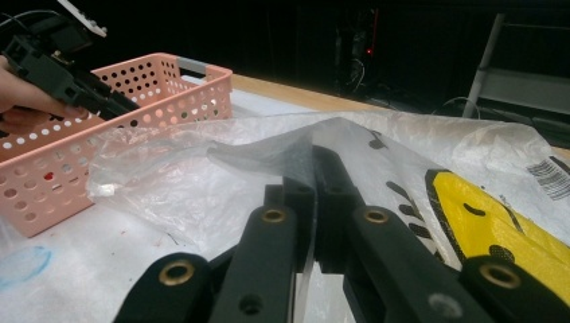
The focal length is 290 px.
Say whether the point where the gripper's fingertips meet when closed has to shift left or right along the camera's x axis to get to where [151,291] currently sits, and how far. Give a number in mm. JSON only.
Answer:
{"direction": "left", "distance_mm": 33}

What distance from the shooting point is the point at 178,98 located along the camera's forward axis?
0.341 m

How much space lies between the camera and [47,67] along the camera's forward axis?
0.971 ft

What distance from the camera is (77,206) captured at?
0.299 m

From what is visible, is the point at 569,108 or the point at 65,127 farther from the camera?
the point at 569,108

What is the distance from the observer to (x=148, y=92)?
1.674 ft

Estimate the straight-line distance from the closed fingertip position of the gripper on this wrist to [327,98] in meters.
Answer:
0.436

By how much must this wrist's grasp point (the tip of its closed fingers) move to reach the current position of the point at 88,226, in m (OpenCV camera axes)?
(-0.203, 0.056, 0.175)

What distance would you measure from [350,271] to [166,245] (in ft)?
0.741

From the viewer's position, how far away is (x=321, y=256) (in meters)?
0.082

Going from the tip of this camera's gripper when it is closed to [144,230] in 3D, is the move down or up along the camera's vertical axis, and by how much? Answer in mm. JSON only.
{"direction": "down", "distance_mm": 57}

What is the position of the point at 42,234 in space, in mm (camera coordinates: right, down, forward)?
(-236, 71, 283)

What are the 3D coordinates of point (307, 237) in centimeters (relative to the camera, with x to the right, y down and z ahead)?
(0.7, 2.1, 8.2)

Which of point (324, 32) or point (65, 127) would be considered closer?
point (65, 127)

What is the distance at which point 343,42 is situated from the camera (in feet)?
5.524

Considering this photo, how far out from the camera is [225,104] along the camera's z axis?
0.398 meters

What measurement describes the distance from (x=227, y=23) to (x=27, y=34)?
46.29 inches

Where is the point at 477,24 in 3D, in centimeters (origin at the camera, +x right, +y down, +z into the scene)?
(86.0, -61.0, 128.3)

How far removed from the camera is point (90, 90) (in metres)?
0.324

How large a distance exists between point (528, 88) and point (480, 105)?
0.191 m

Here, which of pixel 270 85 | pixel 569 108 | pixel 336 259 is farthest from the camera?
pixel 569 108

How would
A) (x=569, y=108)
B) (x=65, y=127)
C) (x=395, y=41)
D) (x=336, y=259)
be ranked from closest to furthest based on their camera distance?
(x=336, y=259)
(x=65, y=127)
(x=569, y=108)
(x=395, y=41)

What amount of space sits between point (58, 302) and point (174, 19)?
1.311 meters

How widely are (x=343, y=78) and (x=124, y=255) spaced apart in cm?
169.9

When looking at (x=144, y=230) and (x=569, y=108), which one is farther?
(x=569, y=108)

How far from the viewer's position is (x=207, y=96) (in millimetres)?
371
